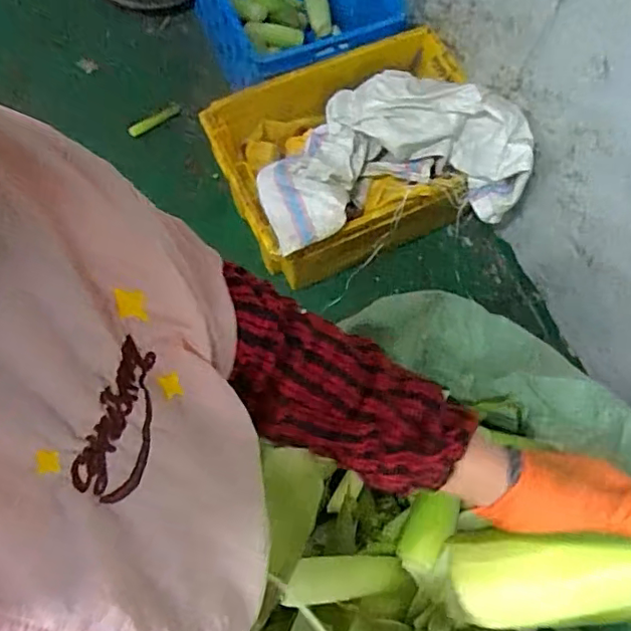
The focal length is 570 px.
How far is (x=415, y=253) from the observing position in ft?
4.939

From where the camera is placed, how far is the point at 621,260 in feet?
3.676

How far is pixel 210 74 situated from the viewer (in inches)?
70.83

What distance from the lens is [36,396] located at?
0.721 ft

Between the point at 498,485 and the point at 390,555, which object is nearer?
the point at 498,485

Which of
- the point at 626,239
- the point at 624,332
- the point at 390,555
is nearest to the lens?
the point at 390,555

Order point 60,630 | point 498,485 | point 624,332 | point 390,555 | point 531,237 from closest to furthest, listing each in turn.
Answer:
point 60,630 → point 498,485 → point 390,555 → point 624,332 → point 531,237

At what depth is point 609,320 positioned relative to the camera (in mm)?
1236

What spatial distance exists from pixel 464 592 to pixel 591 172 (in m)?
0.964

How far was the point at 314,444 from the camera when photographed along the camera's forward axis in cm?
41.5

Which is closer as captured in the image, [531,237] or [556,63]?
[556,63]

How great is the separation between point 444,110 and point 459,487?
100.6 cm

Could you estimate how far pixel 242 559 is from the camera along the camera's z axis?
30.9 cm

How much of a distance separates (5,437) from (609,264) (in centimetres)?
118.8

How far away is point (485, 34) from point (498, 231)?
0.462 metres

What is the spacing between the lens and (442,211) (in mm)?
1424

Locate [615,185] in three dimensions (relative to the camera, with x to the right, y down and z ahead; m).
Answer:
(0.570, -0.247, 1.091)

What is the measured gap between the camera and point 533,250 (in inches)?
54.25

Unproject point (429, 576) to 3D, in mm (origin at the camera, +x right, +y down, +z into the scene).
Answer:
(134, 306, 674)

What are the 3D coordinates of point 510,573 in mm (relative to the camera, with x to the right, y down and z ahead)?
(138, 182, 405)

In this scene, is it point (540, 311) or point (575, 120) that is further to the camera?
point (540, 311)

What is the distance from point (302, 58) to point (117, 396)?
4.576 ft

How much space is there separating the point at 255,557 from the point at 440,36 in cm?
141.9
